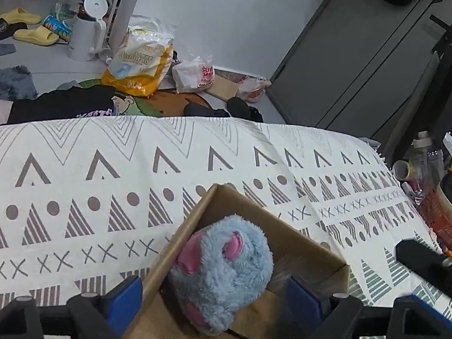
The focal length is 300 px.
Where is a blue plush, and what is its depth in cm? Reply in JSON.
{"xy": [222, 270], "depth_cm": 22.0}
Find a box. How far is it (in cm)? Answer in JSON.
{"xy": [159, 333], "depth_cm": 23.5}
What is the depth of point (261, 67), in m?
1.437
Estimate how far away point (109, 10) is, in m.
1.074
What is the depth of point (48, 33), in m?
1.006
